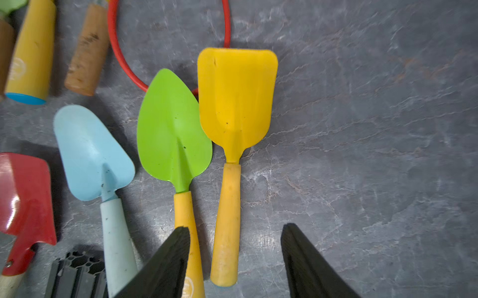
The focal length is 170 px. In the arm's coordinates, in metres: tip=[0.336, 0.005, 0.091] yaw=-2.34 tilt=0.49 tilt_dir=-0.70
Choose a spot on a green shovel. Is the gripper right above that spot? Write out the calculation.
Green shovel: at (173, 129)
Going straight down, the gripper lands at: (238, 201)
Error right in the image ≈ -0.070 m
Error up in the image ≈ 0.066 m
Image right, in the arm's axes = (cos(yaw), sin(yaw)) = (cos(-2.34), sin(-2.34)) = (-0.696, -0.718)
Image up, in the arm's axes = (-sin(yaw), cos(yaw)) = (0.718, -0.696)
Move = error right × image right + error up × image up = -0.070 × (-0.696, -0.718) + 0.066 × (0.718, -0.696) = (0.096, 0.004) m
Goal = tip + move = (0.336, 0.005) + (0.096, 0.004) = (0.432, 0.009) m
Distance to move = √(0.096² + 0.004²) = 0.096 m
Lined up (within 0.02 m)? 0.096 ≥ 0.02, so no
